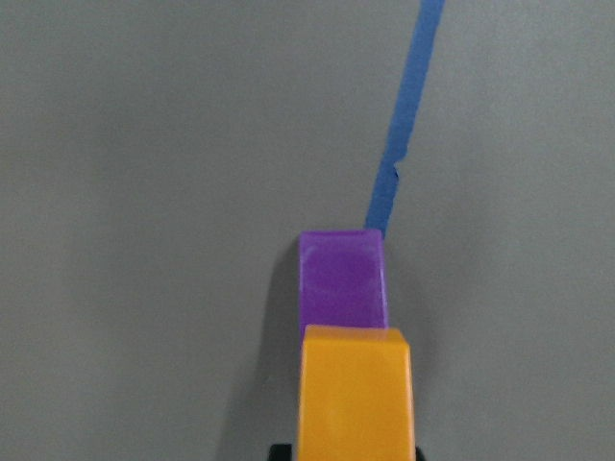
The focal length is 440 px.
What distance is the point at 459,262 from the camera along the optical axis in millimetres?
189

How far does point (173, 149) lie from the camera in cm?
19.0

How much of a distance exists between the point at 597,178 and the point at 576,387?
0.089m

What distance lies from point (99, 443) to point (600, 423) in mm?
213

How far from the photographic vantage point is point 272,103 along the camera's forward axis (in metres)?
0.189

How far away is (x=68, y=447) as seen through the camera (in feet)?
0.622

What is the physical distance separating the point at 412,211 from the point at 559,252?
6.4 cm

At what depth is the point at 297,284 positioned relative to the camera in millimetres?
189

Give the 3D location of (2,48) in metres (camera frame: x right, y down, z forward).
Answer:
(-0.132, -0.078, 0.191)

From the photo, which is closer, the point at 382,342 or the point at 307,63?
the point at 382,342

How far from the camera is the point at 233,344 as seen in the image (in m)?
0.189

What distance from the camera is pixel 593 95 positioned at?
0.188m

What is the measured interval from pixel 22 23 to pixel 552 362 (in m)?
0.269

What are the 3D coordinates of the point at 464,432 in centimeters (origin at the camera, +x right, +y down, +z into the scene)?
(6.6, 8.6, 18.8)

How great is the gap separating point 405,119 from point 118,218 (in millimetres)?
129

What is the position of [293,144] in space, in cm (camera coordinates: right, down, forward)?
(-0.6, -3.6, 18.9)

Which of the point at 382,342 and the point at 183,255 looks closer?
the point at 382,342

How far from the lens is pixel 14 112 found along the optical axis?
0.625ft

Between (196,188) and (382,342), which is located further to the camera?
(196,188)

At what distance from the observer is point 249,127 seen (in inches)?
7.46
